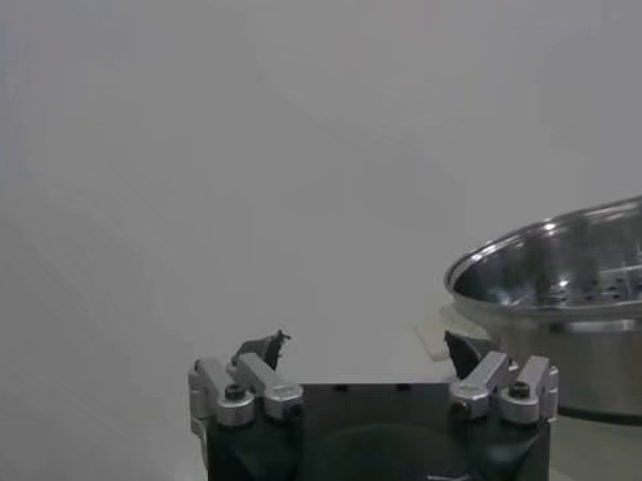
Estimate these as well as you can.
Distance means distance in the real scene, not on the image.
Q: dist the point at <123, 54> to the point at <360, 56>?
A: Straight line: 0.322 m.
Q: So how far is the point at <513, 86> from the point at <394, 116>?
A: approx 0.186 m
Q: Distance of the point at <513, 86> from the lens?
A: Maybe 0.624 m.
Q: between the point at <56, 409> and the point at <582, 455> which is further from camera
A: The point at <56, 409> is the farther one.
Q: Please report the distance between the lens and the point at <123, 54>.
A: It's 0.590 m away.
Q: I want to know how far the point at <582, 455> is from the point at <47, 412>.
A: Roughly 0.700 m in a straight line.
